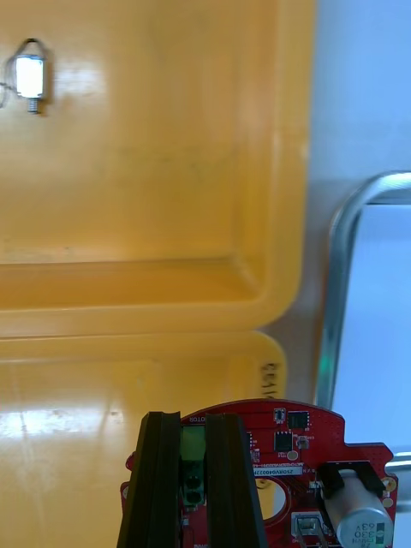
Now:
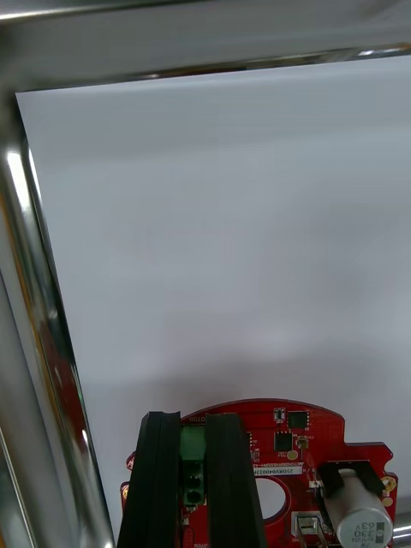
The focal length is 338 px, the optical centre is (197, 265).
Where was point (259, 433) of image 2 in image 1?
moved
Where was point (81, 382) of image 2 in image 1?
[339, 355]
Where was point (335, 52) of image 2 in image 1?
out of view
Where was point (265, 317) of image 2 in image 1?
out of view
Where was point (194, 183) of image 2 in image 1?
out of view
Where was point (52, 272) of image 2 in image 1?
[344, 295]
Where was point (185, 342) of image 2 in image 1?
[398, 338]
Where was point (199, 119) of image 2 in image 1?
out of view
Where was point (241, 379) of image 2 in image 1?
out of view
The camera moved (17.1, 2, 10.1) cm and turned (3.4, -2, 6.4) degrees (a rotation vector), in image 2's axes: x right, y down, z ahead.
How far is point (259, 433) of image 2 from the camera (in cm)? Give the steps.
In image 1: it moved, so can't triangulate
Depth ~ 12.0 cm
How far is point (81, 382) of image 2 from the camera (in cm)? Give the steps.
In image 1: (339, 355)
Lens distortion: small
Without the rotation = (339, 355) rotated by (-3.4, 2, -6.4) degrees = (366, 361)
Disparity in x = 366 - 81 = 285 px
Pixels from centre = 366 - 197 = 169 px
Depth = (focal length * move right - pixels from centre * move ahead) / disparity = (338 * 17.1 - 169 * 10.1) / 285 = (5779.8 - 1706.9) / 285 = 4072.9 / 285 = 14.3 cm
